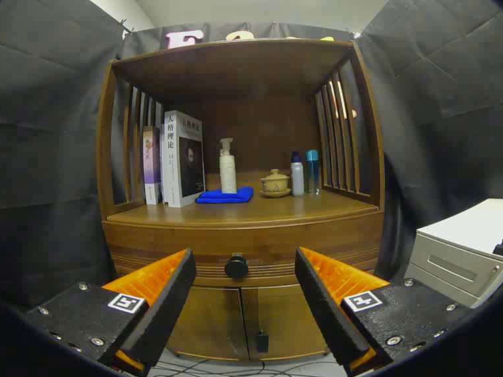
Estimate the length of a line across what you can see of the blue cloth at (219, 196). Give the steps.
True size ≈ 14.4 cm
Opposite edges: (197, 198), (253, 194)
Size in pixels = √((253 − 197)² + (198 − 194)²) = 56 px
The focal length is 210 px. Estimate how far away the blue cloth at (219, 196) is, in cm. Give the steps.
Depth = focal length × true size ÷ size in pixels = 210 × 14.4 ÷ 56 = 54.0 cm
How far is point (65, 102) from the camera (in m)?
0.73
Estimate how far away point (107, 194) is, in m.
0.36
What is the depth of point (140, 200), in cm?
49.4
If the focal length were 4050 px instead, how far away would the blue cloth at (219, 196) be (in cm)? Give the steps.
Depth = focal length × true size ÷ size in pixels = 4050 × 14.4 ÷ 56 = 1041.4 cm
